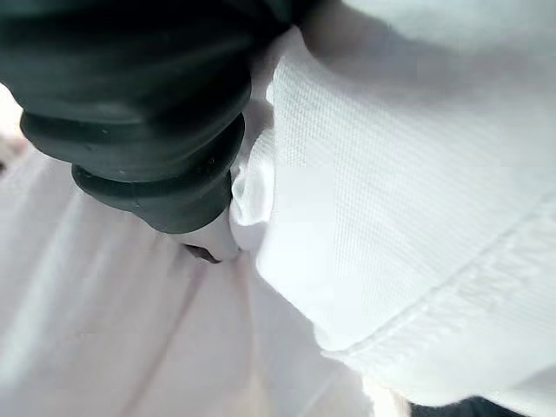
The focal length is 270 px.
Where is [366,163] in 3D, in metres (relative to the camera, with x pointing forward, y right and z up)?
(0.052, 0.019, 0.011)

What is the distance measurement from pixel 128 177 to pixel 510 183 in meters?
0.091

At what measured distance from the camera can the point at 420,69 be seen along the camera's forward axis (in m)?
0.047

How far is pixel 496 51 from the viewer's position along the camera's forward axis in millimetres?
57

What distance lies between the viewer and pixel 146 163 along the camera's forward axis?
0.198 ft

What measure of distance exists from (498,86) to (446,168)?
23mm

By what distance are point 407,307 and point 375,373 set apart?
23mm

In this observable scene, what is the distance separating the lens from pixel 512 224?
0.157ft

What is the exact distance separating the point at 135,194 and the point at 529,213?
0.081m

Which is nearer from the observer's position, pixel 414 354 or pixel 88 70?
pixel 88 70

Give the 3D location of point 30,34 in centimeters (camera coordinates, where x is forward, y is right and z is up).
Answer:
(3.7, -3.3, 2.6)

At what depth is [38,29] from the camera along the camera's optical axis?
0.122ft

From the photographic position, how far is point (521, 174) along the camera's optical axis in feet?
0.211

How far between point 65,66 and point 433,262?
0.072 m

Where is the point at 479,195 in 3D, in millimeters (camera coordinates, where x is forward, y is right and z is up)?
(50, 39, 5)

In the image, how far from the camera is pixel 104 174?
6.4cm

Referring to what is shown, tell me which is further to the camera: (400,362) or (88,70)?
(400,362)

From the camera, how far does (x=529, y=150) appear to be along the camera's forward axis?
6.2 centimetres

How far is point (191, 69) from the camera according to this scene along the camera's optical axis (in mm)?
51

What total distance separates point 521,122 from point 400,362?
0.062 meters
